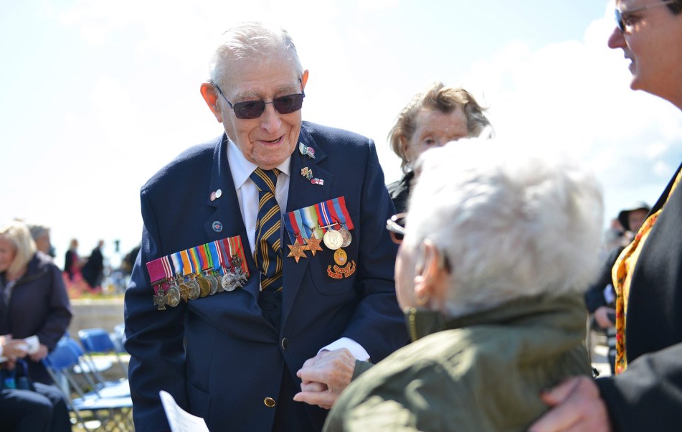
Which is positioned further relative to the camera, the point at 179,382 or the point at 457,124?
the point at 457,124

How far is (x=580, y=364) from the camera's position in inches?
60.8

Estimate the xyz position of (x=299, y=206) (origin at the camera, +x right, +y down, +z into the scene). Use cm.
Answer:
(-16, -4, 265)

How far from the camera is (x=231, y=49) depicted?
8.41ft

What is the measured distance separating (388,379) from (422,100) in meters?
2.45

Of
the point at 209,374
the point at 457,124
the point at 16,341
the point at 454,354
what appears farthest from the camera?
the point at 16,341

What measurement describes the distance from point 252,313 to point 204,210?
48 centimetres

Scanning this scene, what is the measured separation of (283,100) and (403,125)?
50.0 inches

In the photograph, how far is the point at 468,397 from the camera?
50.9 inches

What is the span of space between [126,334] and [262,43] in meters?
1.21

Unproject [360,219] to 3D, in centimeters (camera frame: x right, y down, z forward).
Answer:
(8, 2, 272)

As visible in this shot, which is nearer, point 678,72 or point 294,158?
point 678,72

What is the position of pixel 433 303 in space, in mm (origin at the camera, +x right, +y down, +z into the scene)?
(204, 193, 1533)

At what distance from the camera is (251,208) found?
269cm

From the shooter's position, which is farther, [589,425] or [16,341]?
[16,341]

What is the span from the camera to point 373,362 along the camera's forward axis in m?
2.52

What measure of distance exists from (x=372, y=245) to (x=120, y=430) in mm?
5216

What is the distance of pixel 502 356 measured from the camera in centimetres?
132

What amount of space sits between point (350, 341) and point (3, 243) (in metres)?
5.16

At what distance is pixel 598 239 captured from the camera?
1.48 meters

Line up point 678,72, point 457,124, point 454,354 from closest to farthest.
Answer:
1. point 454,354
2. point 678,72
3. point 457,124

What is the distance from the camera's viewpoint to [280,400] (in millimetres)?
2534

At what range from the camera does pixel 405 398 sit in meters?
1.35
